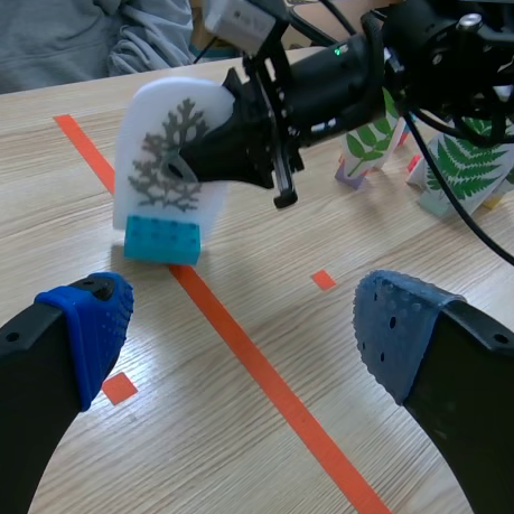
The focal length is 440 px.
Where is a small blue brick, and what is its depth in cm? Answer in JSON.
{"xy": [153, 240], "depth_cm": 36.2}
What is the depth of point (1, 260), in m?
0.368
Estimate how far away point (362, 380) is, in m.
0.361
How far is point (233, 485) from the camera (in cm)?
29.0
